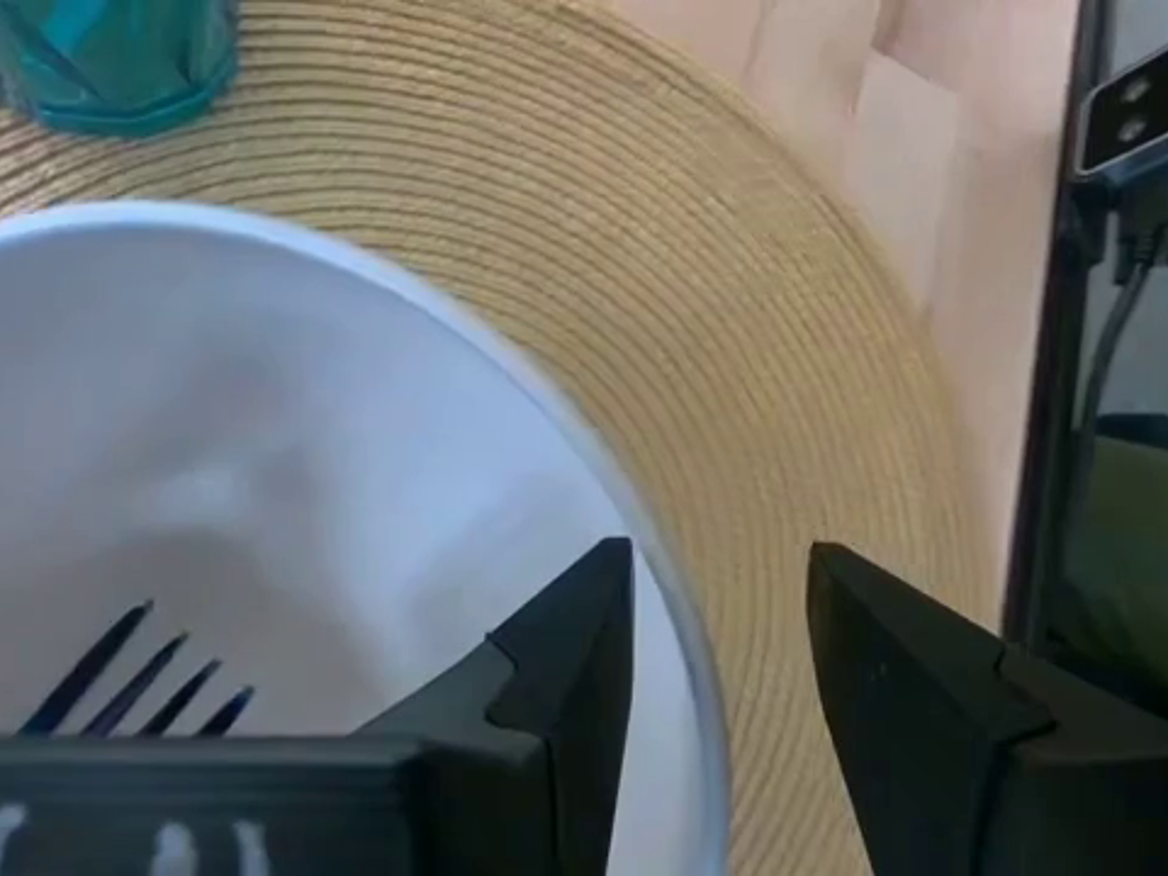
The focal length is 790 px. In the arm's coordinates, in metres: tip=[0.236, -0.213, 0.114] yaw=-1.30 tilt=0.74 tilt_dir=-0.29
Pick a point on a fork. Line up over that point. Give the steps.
Fork: pixel (103, 653)
Where the gripper would land: (517, 618)
Offset right in the image ≈ -0.091 m
Offset up in the image ≈ -0.010 m
Image right, in the arm's axes = (cos(yaw), sin(yaw)) = (cos(-1.30), sin(-1.30)) = (0.267, -0.964)
Image up, in the arm's axes = (-sin(yaw), cos(yaw)) = (0.964, 0.267)
Move = offset right × image right + offset up × image up = -0.091 × (0.267, -0.964) + (-0.010) × (0.964, 0.267) = (-0.034, 0.085) m
Target = tip + move = (0.236, -0.213) + (-0.034, 0.085) = (0.202, -0.128) m
Length of the move = √((-0.034)² + 0.085²) = 0.092 m
Already lined up (within 0.02 m)? 0.092 ≥ 0.02, so no
